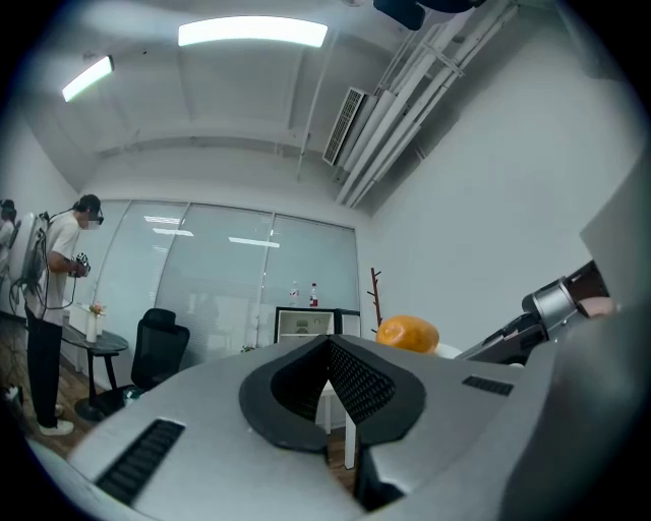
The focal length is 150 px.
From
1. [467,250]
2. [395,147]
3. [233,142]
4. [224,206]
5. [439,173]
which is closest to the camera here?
[467,250]

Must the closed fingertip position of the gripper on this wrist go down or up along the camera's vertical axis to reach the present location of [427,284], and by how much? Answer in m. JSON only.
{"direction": "down", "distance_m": 0.158}

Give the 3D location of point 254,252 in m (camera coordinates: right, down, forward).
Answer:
(-0.750, -0.070, 1.514)

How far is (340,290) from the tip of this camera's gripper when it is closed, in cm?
158.3

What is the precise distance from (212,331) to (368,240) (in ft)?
6.731

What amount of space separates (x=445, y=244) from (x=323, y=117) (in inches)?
81.50

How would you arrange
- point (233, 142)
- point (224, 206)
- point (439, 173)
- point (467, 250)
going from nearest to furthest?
point (467, 250)
point (439, 173)
point (224, 206)
point (233, 142)

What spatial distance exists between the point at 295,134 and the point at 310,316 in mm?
2206

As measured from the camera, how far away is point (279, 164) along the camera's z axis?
2045 mm

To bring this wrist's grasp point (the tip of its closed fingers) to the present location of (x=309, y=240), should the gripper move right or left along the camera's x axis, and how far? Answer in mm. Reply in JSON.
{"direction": "left", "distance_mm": 206}

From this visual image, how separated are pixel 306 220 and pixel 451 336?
1.842 m

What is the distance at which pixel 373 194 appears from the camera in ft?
7.102

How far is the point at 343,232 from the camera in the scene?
1961 millimetres

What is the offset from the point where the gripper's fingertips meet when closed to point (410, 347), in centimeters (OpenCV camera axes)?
(8.9, 4.9, 4.2)

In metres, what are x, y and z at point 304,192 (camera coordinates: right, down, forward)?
(-0.302, -0.915, 1.989)

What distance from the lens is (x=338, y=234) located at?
1921 mm

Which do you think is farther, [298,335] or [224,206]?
[224,206]

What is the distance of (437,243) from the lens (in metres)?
1.103

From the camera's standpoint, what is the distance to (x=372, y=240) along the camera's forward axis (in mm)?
2041

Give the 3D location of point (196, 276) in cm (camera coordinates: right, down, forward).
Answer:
(-128.0, 16.5, 124.4)

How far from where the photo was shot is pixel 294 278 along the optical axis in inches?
61.23

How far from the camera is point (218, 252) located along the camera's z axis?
1389 millimetres

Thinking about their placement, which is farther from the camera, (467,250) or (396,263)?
(396,263)

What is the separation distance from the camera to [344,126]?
124.7cm

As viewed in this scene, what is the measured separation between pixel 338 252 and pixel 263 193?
1206mm

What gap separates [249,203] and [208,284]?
3.418ft
